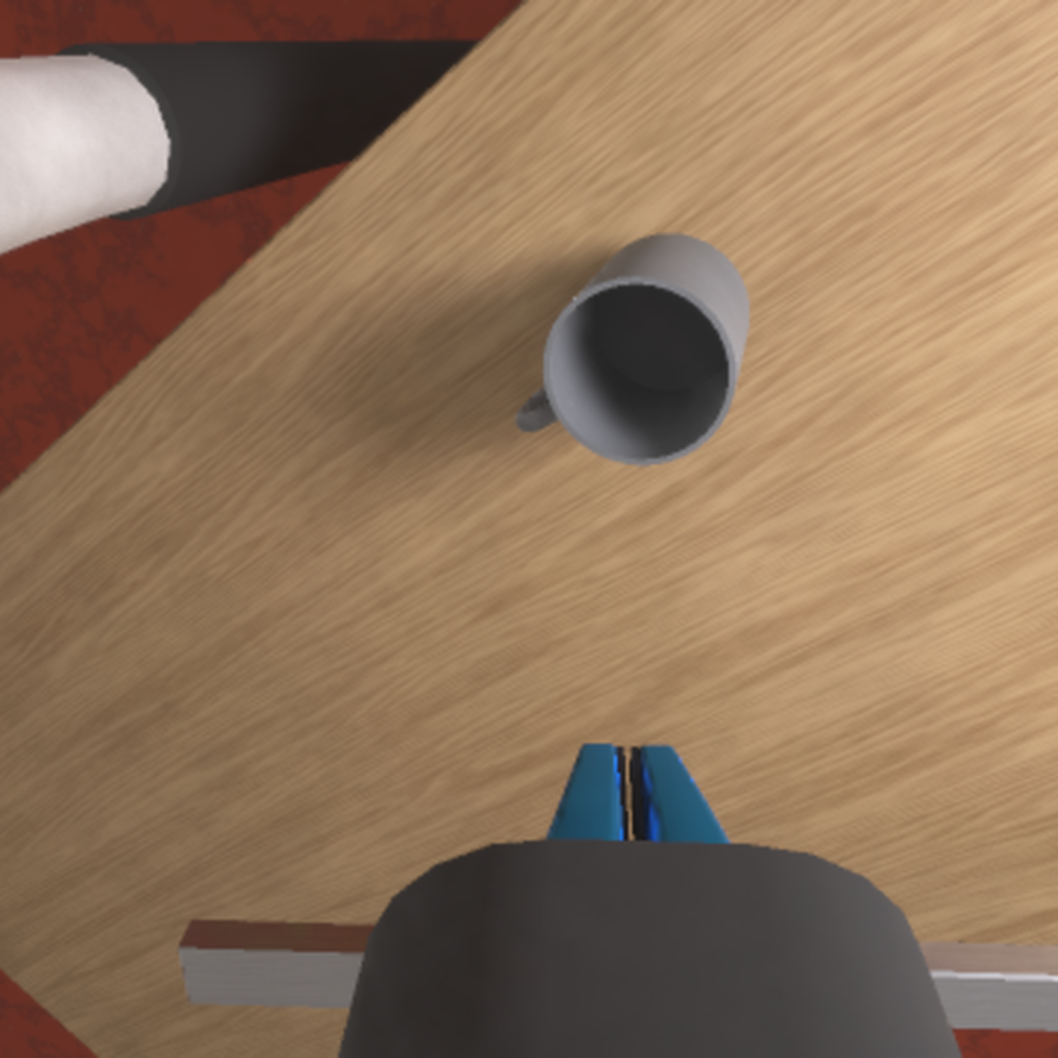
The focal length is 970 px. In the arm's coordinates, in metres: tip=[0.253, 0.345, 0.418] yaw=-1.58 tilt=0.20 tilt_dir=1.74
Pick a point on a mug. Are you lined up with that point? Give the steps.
Mug: pixel (645, 354)
Going straight down, the gripper lands at: (747, 292)
Error right in the picture ≈ -0.052 m
Error up in the picture ≈ -0.036 m
Picture right, in the arm's axes = (cos(yaw), sin(yaw)) = (cos(-1.58), sin(-1.58)) = (-0.009, -1.000)
Picture up, in the arm's axes = (-sin(yaw), cos(yaw)) = (1.000, -0.009)
Move = error right × picture right + error up × picture up = -0.052 × (-0.009, -1.000) + (-0.036) × (1.000, -0.009) = (-0.036, 0.052) m
New position = tip + move = (0.253, 0.345) + (-0.036, 0.052) = (0.217, 0.397) m
Distance to move = √((-0.036)² + 0.052²) = 0.063 m
Lined up (within 0.02 m)? 0.063 ≥ 0.02, so no
